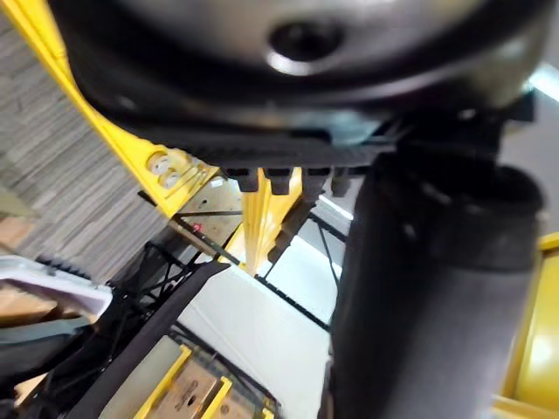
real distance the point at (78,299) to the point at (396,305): 66.6 centimeters
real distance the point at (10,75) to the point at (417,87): 105.8 centimeters
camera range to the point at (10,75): 66.5 centimeters
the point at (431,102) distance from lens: 4.7 centimeters
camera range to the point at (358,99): 4.7 centimeters
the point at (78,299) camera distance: 52.2 centimeters
